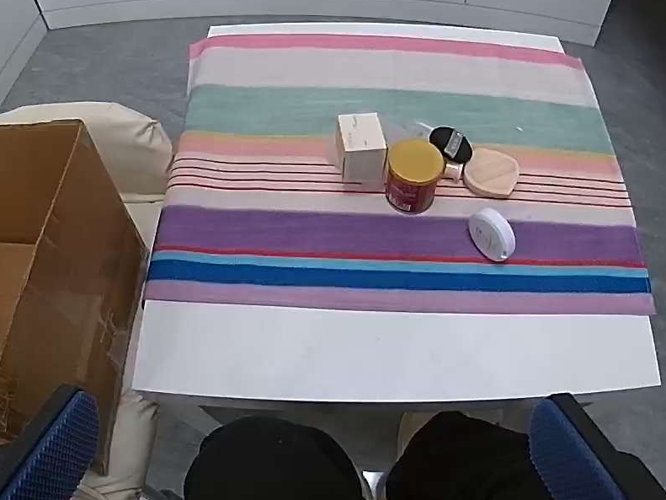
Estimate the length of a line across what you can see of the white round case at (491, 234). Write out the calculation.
Physical span ≈ 5.7 cm
Opposite edges: (471, 214), (512, 255)
Span in the image = √((512 - 471)² + (255 - 214)²) = 58 px
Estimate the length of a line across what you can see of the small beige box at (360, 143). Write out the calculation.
Physical span ≈ 7.2 cm
Opposite edges: (360, 114), (360, 184)
Span in the image = 184 - 114 = 70 px
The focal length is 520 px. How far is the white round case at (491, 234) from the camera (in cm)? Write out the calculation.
Depth = focal length · physical span / span in the image = 520 · 5.7 / 58 = 51.1 cm
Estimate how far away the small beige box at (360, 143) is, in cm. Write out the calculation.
Depth = focal length · physical span / span in the image = 520 · 7.2 / 70 = 53.5 cm
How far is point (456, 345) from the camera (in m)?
0.48
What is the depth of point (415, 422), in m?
0.82
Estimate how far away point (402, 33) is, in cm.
70.2
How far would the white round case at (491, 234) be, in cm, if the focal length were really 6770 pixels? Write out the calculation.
Depth = focal length · physical span / span in the image = 6770 · 5.7 / 58 = 665.3 cm
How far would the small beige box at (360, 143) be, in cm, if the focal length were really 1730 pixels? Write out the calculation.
Depth = focal length · physical span / span in the image = 1730 · 7.2 / 70 = 177.9 cm
